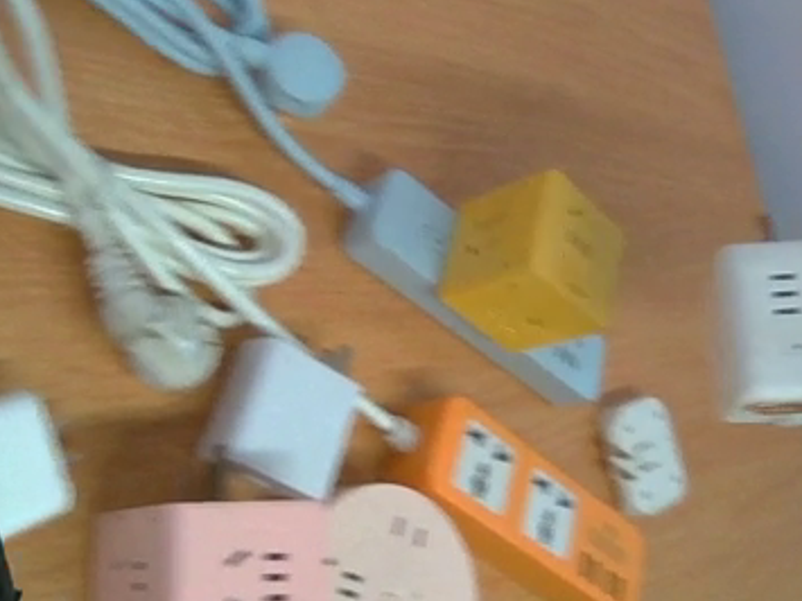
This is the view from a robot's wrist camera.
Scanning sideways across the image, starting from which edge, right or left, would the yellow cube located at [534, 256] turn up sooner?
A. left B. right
B
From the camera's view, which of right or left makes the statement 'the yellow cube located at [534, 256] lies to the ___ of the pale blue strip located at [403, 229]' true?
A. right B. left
A
